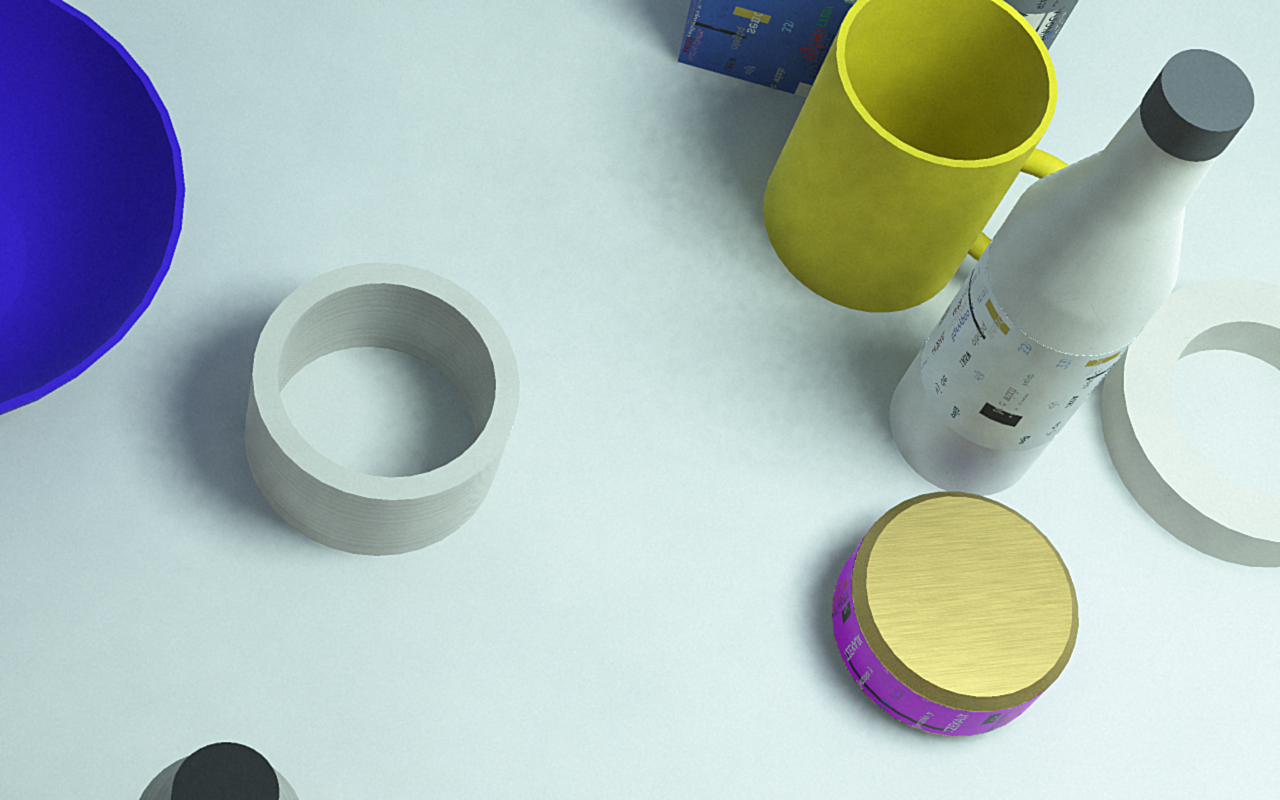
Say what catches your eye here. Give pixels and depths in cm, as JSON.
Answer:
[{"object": "bottle", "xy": [1065, 286], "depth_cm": 78.4}]

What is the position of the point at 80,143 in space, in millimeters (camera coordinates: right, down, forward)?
(-206, -94, 876)

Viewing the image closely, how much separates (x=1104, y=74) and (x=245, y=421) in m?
0.403

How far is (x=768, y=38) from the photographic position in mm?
950

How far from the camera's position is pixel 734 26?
947 mm

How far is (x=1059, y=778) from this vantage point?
86.4 centimetres

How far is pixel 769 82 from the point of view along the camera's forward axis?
0.975 meters

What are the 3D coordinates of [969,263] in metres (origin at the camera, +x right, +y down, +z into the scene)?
(0.133, -0.055, 0.959)

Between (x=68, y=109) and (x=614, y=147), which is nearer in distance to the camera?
(x=68, y=109)

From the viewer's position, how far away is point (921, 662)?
0.835 m

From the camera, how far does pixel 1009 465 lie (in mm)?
888

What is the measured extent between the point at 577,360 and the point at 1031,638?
0.199 metres

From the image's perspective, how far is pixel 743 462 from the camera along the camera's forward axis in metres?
0.896

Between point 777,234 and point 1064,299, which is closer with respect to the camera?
point 1064,299

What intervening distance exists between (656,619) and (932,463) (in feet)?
0.408

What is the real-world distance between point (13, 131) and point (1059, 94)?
1.408 feet

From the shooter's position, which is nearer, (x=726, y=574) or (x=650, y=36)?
(x=726, y=574)

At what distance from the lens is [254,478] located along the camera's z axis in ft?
2.794
